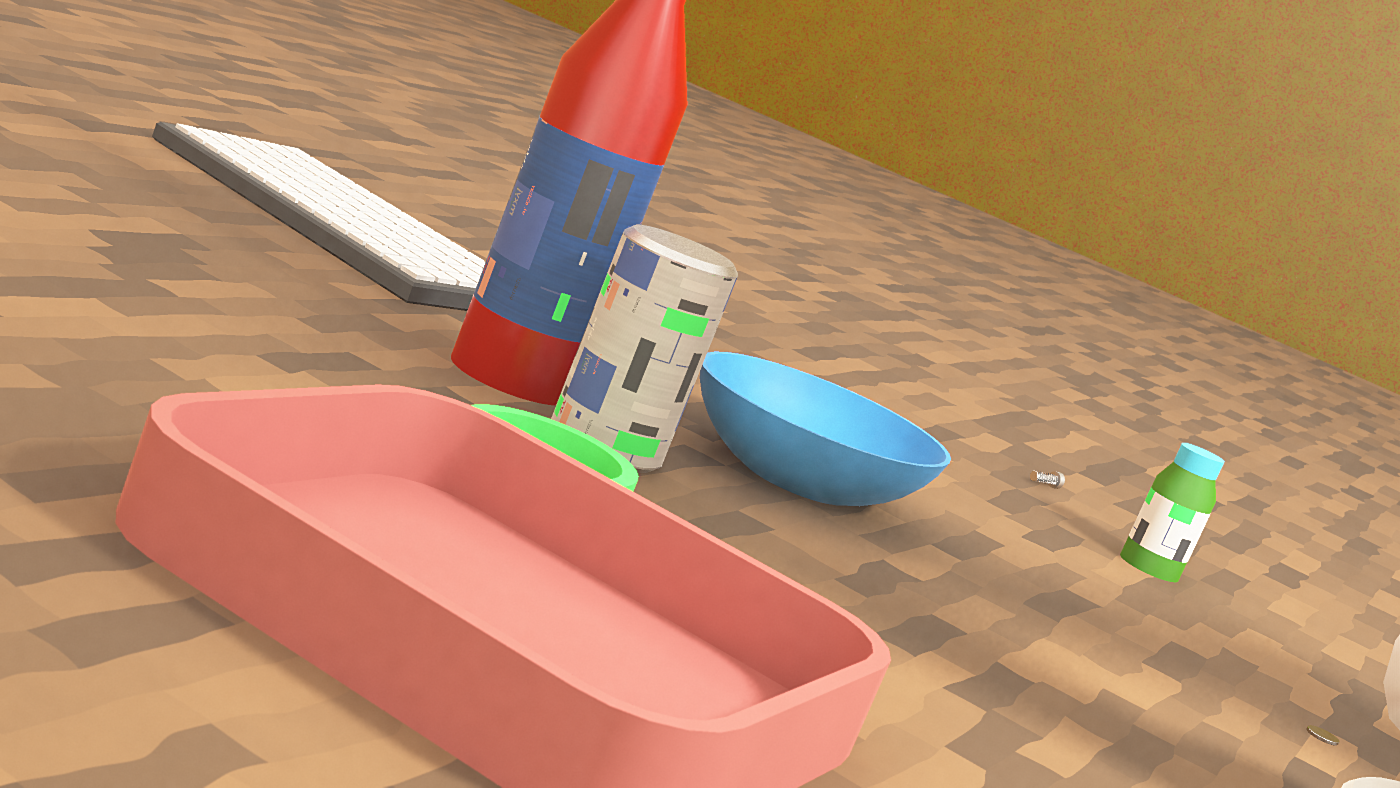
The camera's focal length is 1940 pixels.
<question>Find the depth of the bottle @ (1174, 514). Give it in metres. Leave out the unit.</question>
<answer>1.28</answer>
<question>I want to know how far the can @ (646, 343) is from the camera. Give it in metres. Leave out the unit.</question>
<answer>1.02</answer>
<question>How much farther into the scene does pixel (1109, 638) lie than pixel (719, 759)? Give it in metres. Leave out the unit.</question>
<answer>0.46</answer>
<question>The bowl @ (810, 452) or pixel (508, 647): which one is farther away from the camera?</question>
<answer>bowl @ (810, 452)</answer>
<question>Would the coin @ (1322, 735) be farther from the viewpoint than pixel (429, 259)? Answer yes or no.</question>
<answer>no</answer>
